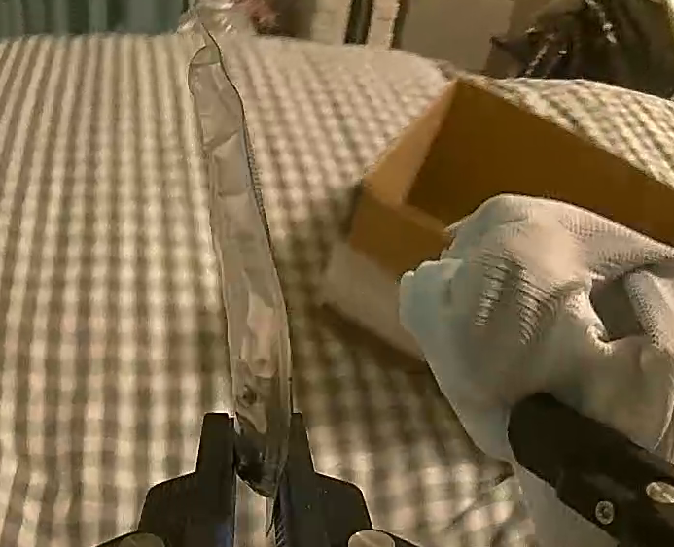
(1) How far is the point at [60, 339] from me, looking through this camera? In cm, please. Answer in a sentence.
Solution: The point at [60, 339] appears at a camera distance of 33.3 cm.
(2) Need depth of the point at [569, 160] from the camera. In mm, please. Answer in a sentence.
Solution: The point at [569, 160] sits 421 mm from the camera.
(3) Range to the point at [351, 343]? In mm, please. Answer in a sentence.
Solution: In camera coordinates, the point at [351, 343] has a depth of 370 mm.
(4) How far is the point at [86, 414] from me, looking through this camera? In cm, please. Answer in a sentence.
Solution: Measured from the camera, the point at [86, 414] is 30.4 cm away.
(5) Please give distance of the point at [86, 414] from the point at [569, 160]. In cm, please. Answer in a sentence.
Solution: The point at [86, 414] and the point at [569, 160] sit about 37.2 cm from each other.
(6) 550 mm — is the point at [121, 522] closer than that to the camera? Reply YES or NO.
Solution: YES.
